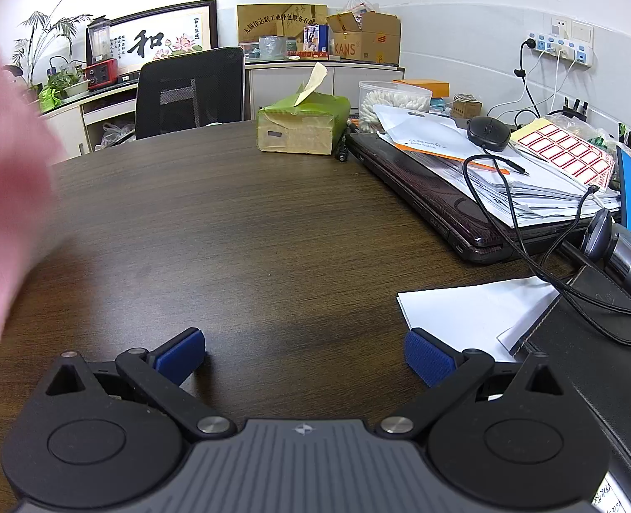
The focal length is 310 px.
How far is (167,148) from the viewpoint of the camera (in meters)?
0.407

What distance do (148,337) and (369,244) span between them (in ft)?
0.528

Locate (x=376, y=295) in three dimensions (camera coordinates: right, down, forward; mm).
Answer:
(36, 24, 183)

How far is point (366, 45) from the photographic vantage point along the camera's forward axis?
1367mm

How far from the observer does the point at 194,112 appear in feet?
3.090

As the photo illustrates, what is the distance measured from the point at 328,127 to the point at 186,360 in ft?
1.015

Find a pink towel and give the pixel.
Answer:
[12, 177]

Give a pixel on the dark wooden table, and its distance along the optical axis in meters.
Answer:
[254, 222], 0.243 meters

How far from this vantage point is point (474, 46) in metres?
0.934

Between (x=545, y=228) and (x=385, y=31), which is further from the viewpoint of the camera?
(x=385, y=31)

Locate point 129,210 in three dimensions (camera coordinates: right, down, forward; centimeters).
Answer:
(-18.2, -4.6, 26.2)

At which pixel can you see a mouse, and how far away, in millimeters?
[489,133], 324 millimeters

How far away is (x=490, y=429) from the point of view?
0.048 m

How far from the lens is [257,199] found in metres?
0.274

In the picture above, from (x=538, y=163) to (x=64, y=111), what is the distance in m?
1.743

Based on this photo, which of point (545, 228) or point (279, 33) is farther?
point (279, 33)

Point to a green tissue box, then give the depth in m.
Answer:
(301, 123), 0.345 m

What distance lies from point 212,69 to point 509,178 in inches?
38.21

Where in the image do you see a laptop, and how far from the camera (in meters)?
(433, 189), 0.235 meters

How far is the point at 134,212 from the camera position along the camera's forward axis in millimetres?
258

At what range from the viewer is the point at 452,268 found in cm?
20.5

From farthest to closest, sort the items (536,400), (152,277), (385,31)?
(385,31) → (152,277) → (536,400)
